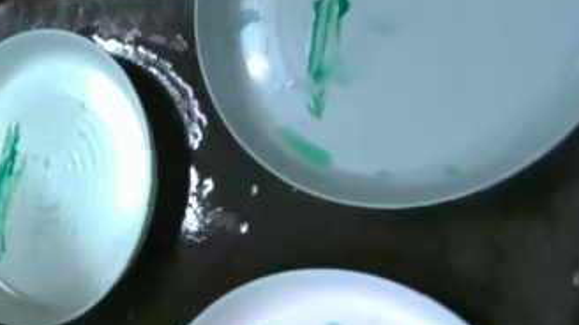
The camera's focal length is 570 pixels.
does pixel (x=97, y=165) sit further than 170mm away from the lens yes
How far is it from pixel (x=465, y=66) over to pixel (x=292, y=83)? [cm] Best guess: 7.9cm.
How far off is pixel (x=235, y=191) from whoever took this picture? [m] 0.310m, roughly.
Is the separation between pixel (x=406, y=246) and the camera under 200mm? no
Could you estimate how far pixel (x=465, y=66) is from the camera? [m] Roughly 0.272m from the viewpoint.
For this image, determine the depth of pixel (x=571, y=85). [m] Approximately 0.249m.
